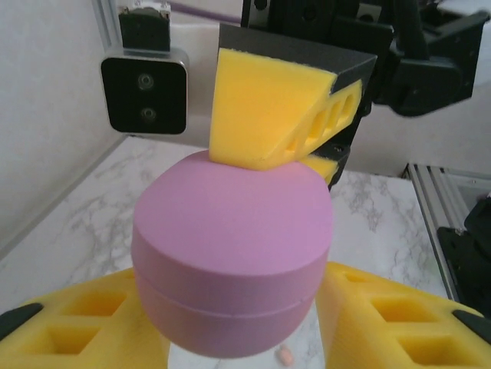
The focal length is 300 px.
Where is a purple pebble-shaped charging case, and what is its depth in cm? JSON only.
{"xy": [231, 244], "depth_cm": 5.4}
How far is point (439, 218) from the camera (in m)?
0.582
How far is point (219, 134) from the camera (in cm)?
7.7
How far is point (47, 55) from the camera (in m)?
0.538
